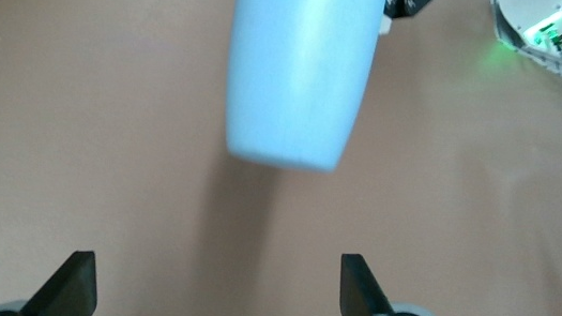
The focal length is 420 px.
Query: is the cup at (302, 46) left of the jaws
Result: No.
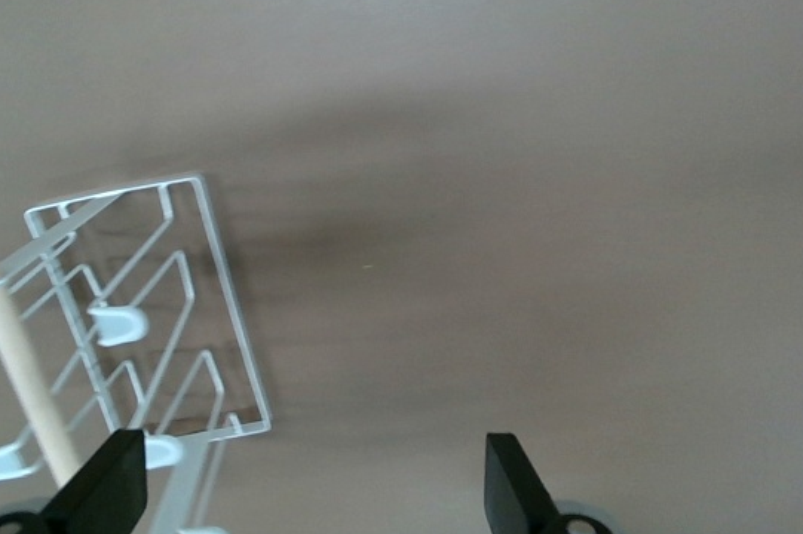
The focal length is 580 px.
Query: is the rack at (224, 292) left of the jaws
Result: Yes.
